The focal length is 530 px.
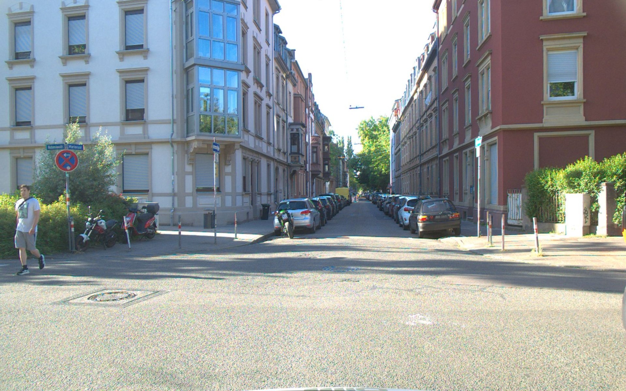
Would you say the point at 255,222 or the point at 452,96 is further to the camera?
the point at 452,96

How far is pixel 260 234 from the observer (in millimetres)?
22021

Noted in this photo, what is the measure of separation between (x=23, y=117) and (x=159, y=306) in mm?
24233

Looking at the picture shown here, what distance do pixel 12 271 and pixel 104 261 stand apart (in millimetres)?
2162

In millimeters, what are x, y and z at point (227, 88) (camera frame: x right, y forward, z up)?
(-4290, 24912, 4676)

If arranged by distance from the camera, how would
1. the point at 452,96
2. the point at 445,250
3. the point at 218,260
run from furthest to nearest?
the point at 452,96, the point at 445,250, the point at 218,260

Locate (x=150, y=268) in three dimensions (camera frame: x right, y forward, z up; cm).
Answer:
(-380, 1190, -165)

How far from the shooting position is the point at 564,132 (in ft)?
68.3

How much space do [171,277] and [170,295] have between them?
2.06 m

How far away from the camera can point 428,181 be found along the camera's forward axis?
151ft

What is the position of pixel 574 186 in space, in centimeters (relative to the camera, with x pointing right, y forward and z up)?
(853, 1753, 17)

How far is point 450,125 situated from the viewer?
1340 inches

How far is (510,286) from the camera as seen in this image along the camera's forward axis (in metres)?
8.70

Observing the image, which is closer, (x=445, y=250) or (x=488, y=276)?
(x=488, y=276)

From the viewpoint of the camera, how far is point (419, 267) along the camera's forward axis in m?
11.2

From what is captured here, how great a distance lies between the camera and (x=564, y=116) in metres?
20.8

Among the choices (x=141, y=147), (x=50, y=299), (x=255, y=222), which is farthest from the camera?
(x=255, y=222)

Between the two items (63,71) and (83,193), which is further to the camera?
(63,71)

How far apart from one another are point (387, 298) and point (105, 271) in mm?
6932

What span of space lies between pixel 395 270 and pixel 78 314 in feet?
20.0

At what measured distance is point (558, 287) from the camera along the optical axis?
869 cm

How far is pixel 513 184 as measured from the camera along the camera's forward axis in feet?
69.8

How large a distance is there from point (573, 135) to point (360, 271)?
14.2 m
